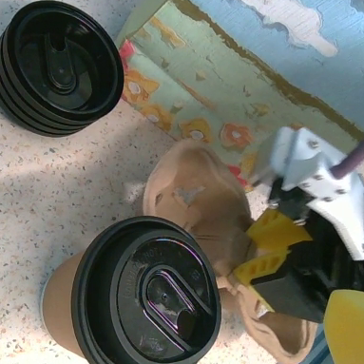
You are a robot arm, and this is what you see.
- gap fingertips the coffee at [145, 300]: 9.4 cm
